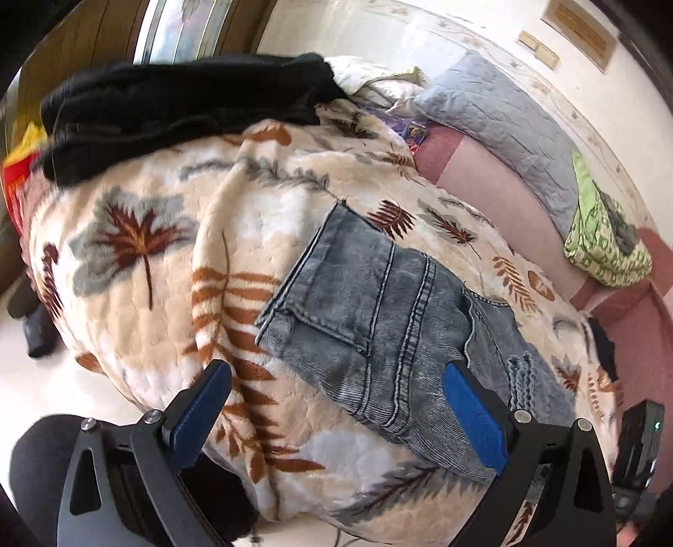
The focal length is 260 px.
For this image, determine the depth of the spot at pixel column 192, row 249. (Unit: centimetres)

17.9cm

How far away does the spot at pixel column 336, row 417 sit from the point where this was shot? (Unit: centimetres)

15.5cm

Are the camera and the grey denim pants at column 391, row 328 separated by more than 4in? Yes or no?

yes

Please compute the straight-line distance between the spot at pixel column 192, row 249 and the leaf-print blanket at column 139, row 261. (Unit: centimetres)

4.5cm

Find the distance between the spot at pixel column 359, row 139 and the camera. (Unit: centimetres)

53.7cm

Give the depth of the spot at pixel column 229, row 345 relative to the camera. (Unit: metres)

0.152m

